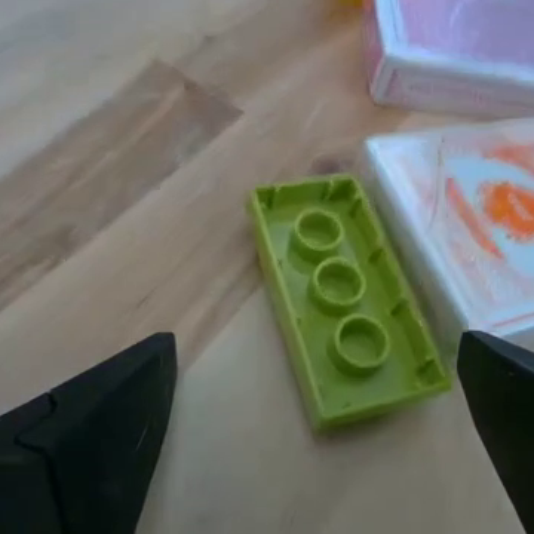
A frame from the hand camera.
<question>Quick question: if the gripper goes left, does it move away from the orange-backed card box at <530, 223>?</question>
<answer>Yes.</answer>
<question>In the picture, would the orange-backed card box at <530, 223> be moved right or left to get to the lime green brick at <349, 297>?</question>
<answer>Left.</answer>
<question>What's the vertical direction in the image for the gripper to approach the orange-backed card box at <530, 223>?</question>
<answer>Up.</answer>
